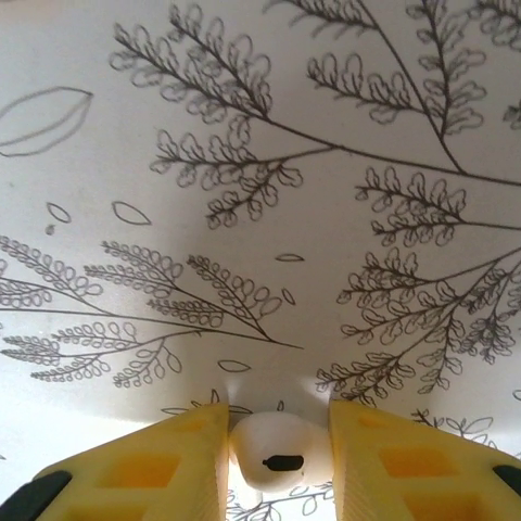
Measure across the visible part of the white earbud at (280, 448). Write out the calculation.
Actual size ≈ 1.7 cm
Opposite edges: (277, 412), (284, 490)
Size in pixels = √((284 − 277)² + (490 − 412)²) = 78 px
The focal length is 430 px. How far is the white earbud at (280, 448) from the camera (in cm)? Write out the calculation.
Distance from the camera = focal length × actual size ÷ size in pixels = 430 × 1.7 ÷ 78 = 9.4 cm
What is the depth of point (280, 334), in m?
0.084
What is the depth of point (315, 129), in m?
0.067
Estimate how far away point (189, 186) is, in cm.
7.2
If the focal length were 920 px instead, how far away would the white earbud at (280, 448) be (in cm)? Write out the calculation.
Distance from the camera = focal length × actual size ÷ size in pixels = 920 × 1.7 ÷ 78 = 20.1 cm
